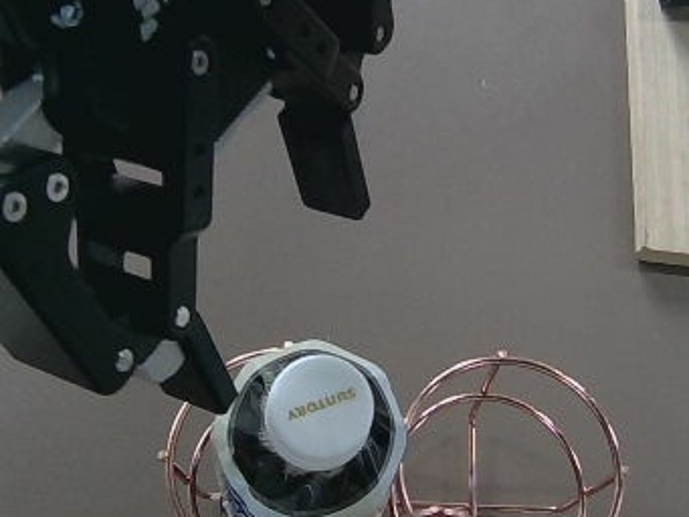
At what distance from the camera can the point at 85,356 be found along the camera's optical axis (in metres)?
0.190

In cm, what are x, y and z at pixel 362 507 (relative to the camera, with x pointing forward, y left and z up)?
(30.4, -0.6, -8.1)

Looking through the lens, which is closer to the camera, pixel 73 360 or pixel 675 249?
pixel 73 360

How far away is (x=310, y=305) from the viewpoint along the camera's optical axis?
511 mm

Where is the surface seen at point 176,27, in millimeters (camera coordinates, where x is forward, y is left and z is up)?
(182, 32, 45)

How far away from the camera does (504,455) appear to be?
48.0 centimetres

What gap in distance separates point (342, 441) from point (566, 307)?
10.26 inches

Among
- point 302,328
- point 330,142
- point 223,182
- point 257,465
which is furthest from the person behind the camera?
point 223,182

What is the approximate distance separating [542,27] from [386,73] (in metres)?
0.107

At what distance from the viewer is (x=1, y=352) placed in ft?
1.617

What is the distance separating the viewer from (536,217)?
54.0 centimetres

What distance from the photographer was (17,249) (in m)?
0.167

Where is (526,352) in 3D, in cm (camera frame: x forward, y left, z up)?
(50.4, -9.8, -5.1)

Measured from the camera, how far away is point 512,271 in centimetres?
52.4

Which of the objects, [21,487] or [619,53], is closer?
[21,487]

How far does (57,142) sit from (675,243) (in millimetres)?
416

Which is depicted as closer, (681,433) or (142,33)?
(142,33)

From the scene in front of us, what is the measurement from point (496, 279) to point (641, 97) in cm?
14.9

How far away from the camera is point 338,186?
0.270 m

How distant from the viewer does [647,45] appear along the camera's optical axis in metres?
0.581

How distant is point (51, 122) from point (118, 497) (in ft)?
1.072

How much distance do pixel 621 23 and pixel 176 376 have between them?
473mm

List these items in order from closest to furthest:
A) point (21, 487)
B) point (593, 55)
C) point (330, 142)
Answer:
point (330, 142) < point (21, 487) < point (593, 55)
